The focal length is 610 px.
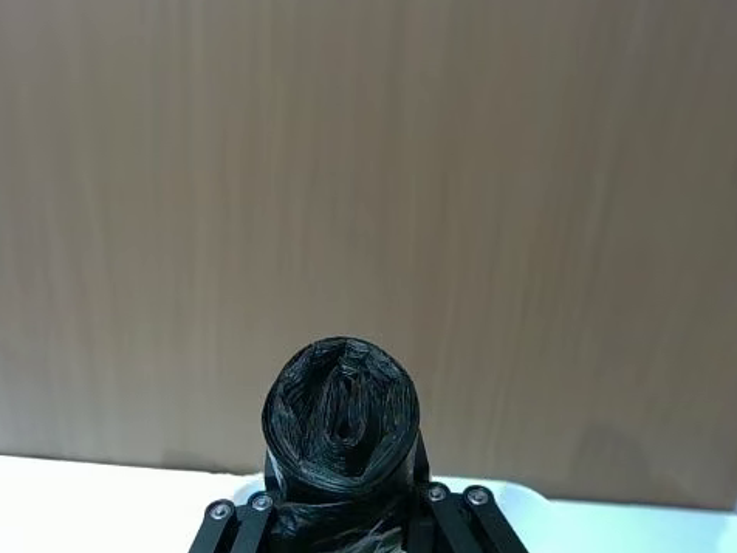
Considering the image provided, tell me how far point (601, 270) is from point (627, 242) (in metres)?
0.025

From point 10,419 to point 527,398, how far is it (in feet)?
1.368

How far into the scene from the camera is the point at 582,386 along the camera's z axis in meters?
0.474

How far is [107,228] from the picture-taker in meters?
0.414

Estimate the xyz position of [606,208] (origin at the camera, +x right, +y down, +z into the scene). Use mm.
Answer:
(157, -45, 412)

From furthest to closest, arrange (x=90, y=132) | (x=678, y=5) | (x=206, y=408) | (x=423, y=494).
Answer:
(x=206, y=408), (x=90, y=132), (x=678, y=5), (x=423, y=494)

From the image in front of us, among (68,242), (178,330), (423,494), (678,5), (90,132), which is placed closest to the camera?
(423,494)

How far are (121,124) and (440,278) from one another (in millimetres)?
238

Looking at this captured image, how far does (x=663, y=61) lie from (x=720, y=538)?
1.254 ft

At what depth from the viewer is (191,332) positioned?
451mm

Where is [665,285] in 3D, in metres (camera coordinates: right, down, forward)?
(0.206, 0.006, 0.437)

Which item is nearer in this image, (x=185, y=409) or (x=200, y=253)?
(x=200, y=253)

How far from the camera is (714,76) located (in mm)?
375

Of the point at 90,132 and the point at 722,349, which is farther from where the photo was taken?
the point at 722,349

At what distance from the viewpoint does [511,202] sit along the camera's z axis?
1.341 feet

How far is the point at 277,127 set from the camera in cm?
38.5

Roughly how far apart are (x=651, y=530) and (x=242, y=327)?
368 mm

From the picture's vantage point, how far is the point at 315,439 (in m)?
0.132

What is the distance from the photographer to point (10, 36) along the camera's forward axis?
35.8 cm

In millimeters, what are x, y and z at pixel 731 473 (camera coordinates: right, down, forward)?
(292, 158, 511)

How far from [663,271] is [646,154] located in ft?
0.286

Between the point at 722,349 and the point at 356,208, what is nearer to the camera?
the point at 356,208

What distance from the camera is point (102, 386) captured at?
1.548 feet
